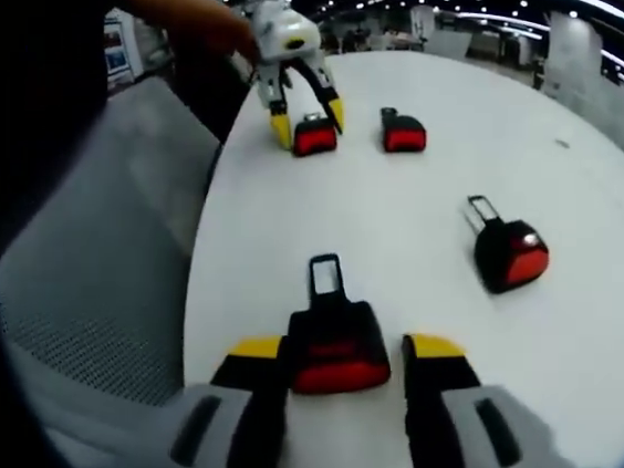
Between pixel (396,269) and pixel (446,157), the lens is nearest to pixel (396,269).
Comparing how far pixel (342,128) and pixel (510,177) are from the camera, the nearer is pixel (510,177).
From the camera's viewpoint, the farther of pixel (404,125) and pixel (280,165) is pixel (280,165).
In this image, the depth of pixel (417,175) is roughly 215 mm.
